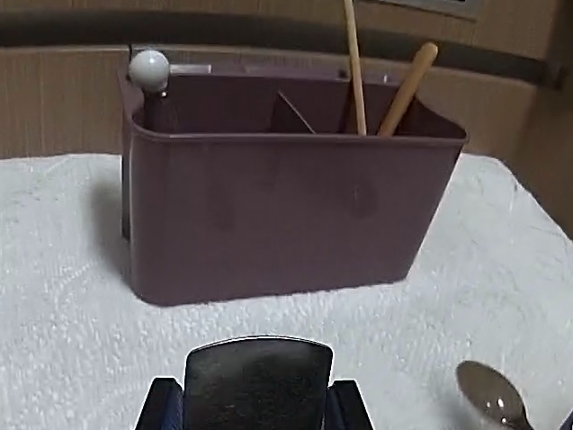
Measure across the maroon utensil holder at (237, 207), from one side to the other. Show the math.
True size: about 13.2 cm
Edge pixels: (285, 69), (304, 290)
Size in the image = sqrt((304 - 285)^2 + (290 - 69)^2) = 222 px
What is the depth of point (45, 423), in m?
0.23
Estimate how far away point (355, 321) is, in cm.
31.7
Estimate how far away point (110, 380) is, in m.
0.26
